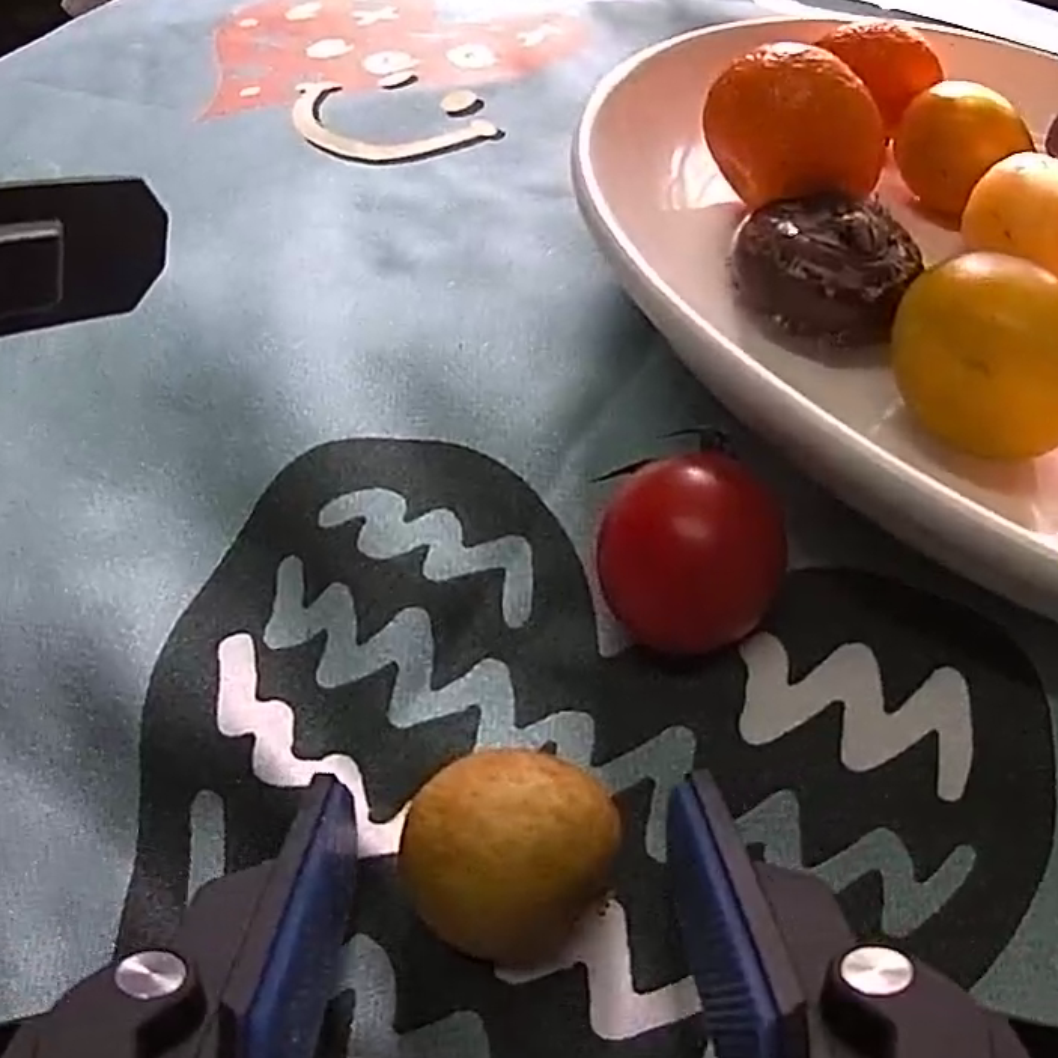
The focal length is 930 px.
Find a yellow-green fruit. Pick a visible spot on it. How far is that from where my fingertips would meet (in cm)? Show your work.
Where the fingertips would meet: pixel (523, 818), depth ≈ 12.9 cm
Yellow-green fruit: pixel (513, 834), depth ≈ 10.7 cm
Forward = object depth - fingertip depth = 10.7 - 12.9 = -2.2 cm
Right of the fingertips ≈ -0.1 cm
Down from the fingertips ≈ -0.4 cm
Straight-line distance = sqrt(forward^2 + right^2 + down^2) = sqrt((-2.2)^2 + (-0.1)^2 + (-0.4)^2) = 2.2 cm
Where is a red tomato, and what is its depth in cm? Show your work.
Pixel: (690, 550)
Edge pixels: (665, 457), (719, 649)
Size in the image = sqrt((719 - 665)^2 + (649 - 457)^2) = 199 px
Actual size ≈ 2.9 cm
Depth = focal length * actual size / size in the image = 930 * 2.9 / 199 = 13.6 cm
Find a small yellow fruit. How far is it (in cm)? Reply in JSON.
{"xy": [1033, 209], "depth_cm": 17.2}
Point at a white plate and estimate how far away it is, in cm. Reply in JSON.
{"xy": [1033, 550], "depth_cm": 10.9}
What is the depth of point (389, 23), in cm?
33.2
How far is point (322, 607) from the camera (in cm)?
15.6
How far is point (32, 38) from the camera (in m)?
1.254
